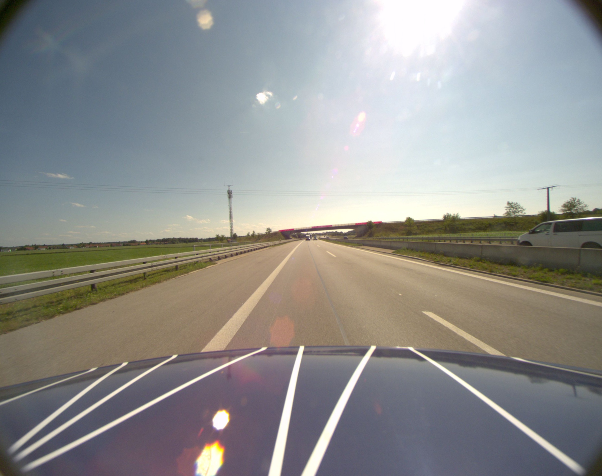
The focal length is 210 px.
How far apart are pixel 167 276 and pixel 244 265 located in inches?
175

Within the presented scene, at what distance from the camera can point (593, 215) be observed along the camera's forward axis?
7860cm

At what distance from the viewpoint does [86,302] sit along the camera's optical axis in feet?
17.7

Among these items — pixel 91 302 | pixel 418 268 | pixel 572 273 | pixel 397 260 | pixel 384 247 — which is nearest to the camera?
pixel 91 302

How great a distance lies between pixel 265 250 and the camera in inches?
1065

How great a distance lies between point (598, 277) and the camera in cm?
588

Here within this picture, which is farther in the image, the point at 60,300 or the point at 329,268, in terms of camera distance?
the point at 329,268

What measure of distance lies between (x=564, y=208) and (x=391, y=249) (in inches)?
4230

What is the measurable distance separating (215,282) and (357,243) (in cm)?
2717

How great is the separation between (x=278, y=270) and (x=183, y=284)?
422 centimetres

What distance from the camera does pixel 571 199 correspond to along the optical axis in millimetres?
77423

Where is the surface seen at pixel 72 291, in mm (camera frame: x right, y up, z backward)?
(-5777, -1279, -5324)

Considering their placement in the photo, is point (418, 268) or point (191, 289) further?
point (418, 268)

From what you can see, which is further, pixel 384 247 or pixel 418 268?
pixel 384 247

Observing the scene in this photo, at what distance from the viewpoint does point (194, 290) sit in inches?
278

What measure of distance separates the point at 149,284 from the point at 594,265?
1409 centimetres

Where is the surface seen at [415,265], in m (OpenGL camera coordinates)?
(5.97, -1.31, -11.15)

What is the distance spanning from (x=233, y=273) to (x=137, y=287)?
12.2 feet

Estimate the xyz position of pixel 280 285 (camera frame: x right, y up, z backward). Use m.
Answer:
(-0.76, -1.57, -7.41)

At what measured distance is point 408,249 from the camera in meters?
16.6

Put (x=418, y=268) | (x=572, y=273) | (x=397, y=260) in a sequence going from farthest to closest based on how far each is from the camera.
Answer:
1. (x=397, y=260)
2. (x=418, y=268)
3. (x=572, y=273)

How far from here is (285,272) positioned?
10.0 m

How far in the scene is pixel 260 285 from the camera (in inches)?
294
